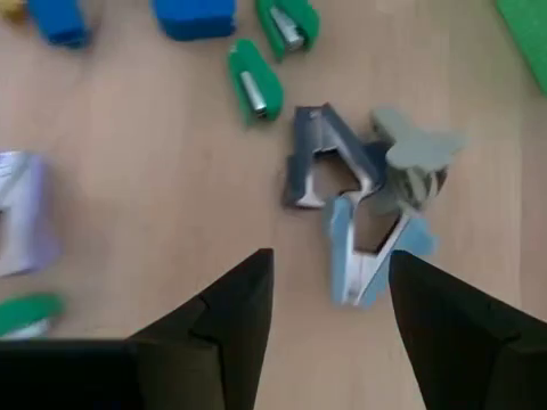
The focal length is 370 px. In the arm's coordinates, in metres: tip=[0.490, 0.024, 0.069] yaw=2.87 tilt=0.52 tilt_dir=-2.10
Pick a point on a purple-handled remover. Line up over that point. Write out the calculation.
Purple-handled remover: at (2, 189)
Going straight down, the gripper lands at: (300, 264)
Error right in the picture ≈ -0.130 m
Error up in the picture ≈ 0.031 m
Picture right, in the arm's axes = (cos(yaw), sin(yaw)) = (cos(2.87), sin(2.87)) = (-0.963, 0.268)
Picture up, in the arm's axes = (-sin(yaw), cos(yaw)) = (-0.268, -0.963)
Move = error right × picture right + error up × picture up = -0.130 × (-0.963, 0.268) + 0.031 × (-0.268, -0.963) = (0.117, -0.065) m
New position = tip + move = (0.490, 0.024) + (0.117, -0.065) = (0.607, -0.041) m
Distance to move = √(0.117² + (-0.065)²) = 0.134 m
Already lined up (within 0.02 m)? 0.134 ≥ 0.02, so no
